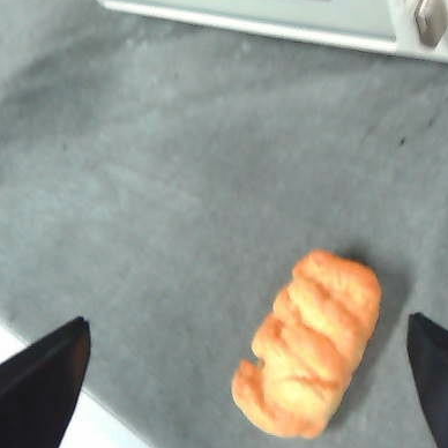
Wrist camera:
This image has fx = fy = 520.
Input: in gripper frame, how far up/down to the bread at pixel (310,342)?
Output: down by 98 millimeters
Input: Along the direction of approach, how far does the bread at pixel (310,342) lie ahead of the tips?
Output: roughly 132 millimeters
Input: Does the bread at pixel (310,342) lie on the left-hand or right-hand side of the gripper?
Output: right
